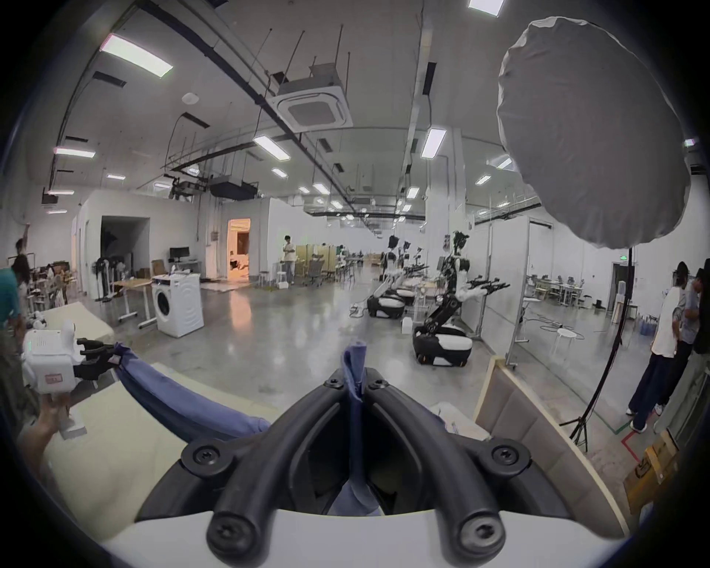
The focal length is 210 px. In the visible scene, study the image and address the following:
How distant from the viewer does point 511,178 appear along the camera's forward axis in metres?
5.621

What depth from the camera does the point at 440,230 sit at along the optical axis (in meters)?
5.372

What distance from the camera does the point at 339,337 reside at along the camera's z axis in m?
3.013

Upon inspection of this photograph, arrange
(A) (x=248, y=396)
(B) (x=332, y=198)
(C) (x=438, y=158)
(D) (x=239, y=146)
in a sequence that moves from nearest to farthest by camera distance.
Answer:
1. (A) (x=248, y=396)
2. (D) (x=239, y=146)
3. (C) (x=438, y=158)
4. (B) (x=332, y=198)

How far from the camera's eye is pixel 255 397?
150.7 cm

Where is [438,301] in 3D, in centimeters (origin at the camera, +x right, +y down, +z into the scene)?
(96.6, 20.2, 231.3)

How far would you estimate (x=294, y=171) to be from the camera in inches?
259.50

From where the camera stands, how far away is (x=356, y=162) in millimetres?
6824

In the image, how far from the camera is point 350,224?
7190mm

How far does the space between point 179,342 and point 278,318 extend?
5.845ft

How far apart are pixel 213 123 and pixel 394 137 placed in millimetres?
5526

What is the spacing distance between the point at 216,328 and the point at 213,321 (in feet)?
1.183

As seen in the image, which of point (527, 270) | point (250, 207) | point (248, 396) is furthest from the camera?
point (250, 207)

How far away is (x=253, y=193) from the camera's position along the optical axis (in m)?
6.325

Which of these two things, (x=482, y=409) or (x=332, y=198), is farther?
(x=332, y=198)

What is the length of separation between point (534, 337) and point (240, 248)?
345.48 inches

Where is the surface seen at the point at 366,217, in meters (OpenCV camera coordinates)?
(0.405, -2.333, 7.059)

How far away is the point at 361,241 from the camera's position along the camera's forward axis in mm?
7077

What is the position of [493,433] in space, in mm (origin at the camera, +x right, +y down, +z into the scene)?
(514, 555, 540)

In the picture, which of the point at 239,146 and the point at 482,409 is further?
the point at 239,146

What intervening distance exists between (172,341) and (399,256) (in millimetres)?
4128

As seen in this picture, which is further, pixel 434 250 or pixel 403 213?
pixel 403 213

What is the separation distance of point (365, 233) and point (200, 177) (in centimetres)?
606.5
